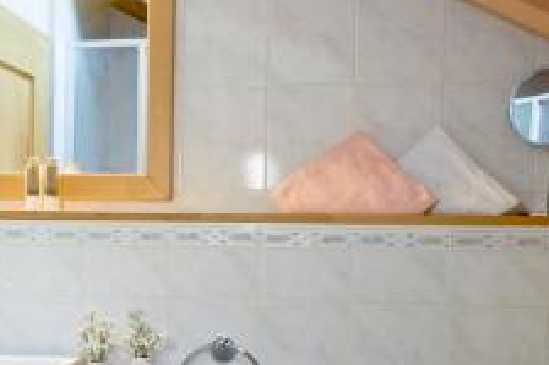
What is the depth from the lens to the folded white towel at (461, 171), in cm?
194.9
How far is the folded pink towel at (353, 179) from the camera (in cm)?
196.7
